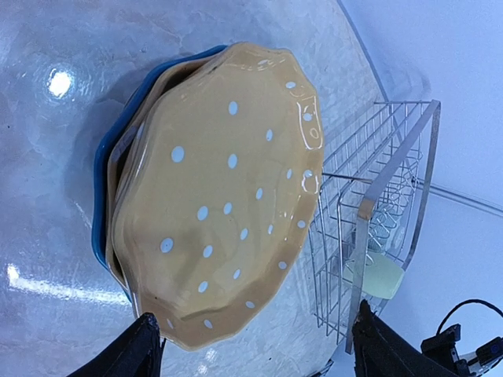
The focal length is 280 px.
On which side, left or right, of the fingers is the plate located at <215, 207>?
Left
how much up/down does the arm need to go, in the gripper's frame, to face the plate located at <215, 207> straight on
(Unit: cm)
Up: 0.9cm
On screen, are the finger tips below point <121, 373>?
No
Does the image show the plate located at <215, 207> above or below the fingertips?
Above
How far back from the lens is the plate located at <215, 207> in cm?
15.6cm
